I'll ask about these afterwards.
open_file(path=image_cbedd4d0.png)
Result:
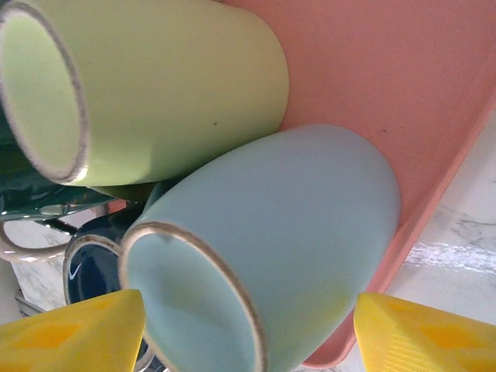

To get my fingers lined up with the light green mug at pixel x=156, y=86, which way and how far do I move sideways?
left 0.031 metres
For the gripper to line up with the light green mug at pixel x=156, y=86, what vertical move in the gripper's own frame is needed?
up 0.061 metres
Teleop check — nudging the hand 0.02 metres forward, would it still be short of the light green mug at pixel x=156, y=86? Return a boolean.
true
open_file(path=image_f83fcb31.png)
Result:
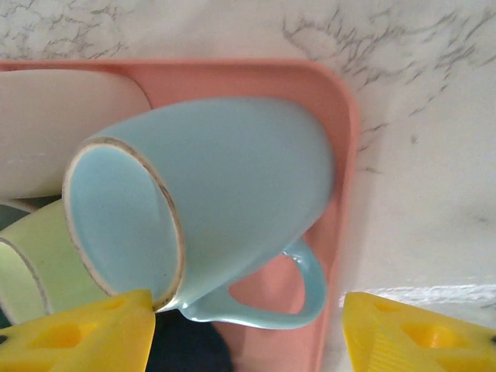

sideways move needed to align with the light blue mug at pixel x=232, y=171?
left 0.006 metres
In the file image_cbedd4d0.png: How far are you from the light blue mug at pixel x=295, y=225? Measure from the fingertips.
0.031 metres
